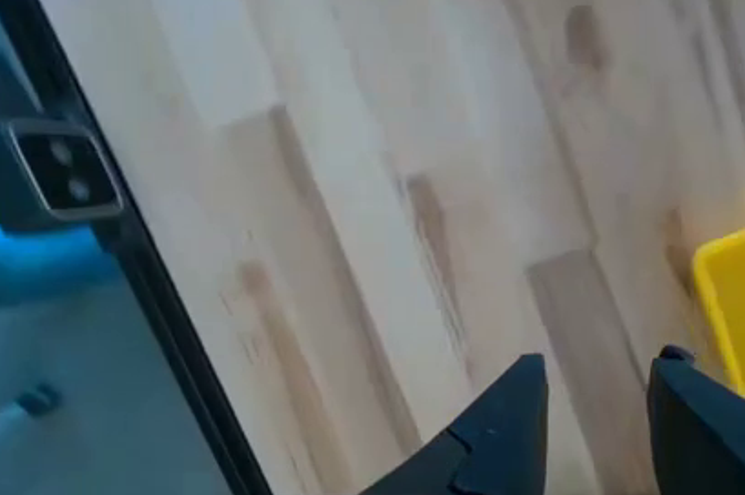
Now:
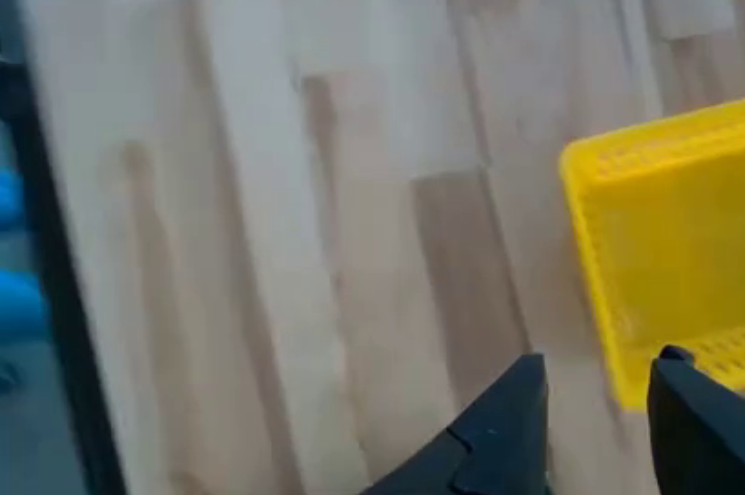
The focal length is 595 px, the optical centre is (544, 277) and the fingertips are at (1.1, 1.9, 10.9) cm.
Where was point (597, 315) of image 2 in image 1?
[729, 368]
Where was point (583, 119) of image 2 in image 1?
[682, 187]
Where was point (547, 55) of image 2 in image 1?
[641, 130]
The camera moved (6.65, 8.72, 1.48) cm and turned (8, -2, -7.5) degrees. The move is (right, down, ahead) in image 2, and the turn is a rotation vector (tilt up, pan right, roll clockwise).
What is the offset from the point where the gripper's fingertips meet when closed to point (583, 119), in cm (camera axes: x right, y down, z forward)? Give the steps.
Match in image 1: (682, 187)
Lens distortion: small
Corrected for the turn = (682, 187) rotated by (-8, 2, 7.5) degrees = (708, 290)
Disparity in y = 290 - 119 = 171 px
Pixels from centre = 290 - 277 = 13 px
Depth = (focal length * move down - pixels from centre * move ahead) / disparity = (595 * 8.72 - 13 * 1.48) / 171 = (5188.4 - 19.24) / 171 = 5169.16 / 171 = 30.2 cm
Right of the camera = (x - centre x) * depth / focal length = (583 - 544) * 30.2 / 595 = 2.0 cm
Down from the camera = (y - centre y) * depth / focal length = (119 - 277) * 30.2 / 595 = -8.0 cm
From the fingertips = (right, down, depth) - fingertips = (2.0, -8.0, 30.2) - (1.1, 1.9, 10.9) = (0.9, -9.9, 19.3) cm
Between the fingers? no
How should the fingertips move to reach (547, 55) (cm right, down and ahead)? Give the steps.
Match in image 1: (641, 130)
Lens distortion: small
Corrected for the turn = (641, 130) rotated by (-8, 2, 7.5) degrees = (673, 230)
Disparity in y = 230 - 55 = 175 px
Pixels from centre = 230 - 277 = -47 px
Depth = (focal length * move down - pixels from centre * move ahead) / disparity = (595 * 8.72 - (-47) * 1.48) / 175 = (5188.4 - (-69.56)) / 175 = 5257.96 / 175 = 30.0 cm
Right of the camera = (x - centre x) * depth / focal length = (547 - 544) * 30.0 / 595 = 0.2 cm
Down from the camera = (y - centre y) * depth / focal length = (55 - 277) * 30.0 / 595 = -11.2 cm
From the fingertips = (right, down, depth) - fingertips = (0.2, -11.2, 30.0) - (1.1, 1.9, 10.9) = (-0.9, -13.1, 19.1) cm
Between the fingers? no
